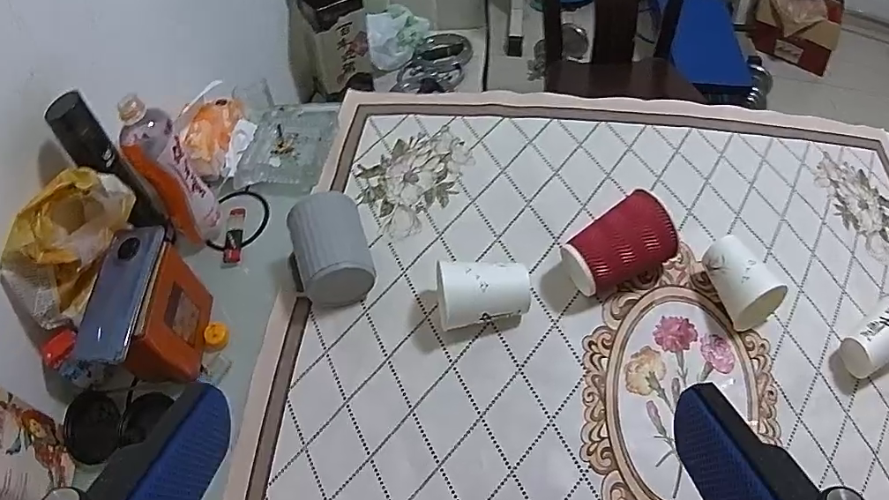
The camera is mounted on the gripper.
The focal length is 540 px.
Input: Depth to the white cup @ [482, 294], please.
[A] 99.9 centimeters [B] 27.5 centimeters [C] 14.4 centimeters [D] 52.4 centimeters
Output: D
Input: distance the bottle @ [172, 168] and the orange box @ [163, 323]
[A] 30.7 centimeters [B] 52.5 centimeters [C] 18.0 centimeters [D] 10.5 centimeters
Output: C
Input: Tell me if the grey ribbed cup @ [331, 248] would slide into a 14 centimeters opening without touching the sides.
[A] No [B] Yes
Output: B
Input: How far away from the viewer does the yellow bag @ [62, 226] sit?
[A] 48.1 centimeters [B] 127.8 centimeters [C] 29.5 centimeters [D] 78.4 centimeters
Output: A
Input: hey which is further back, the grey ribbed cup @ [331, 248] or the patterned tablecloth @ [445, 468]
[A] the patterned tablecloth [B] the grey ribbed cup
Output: B
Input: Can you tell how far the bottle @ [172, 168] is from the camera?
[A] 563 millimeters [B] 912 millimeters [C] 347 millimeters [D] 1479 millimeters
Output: A
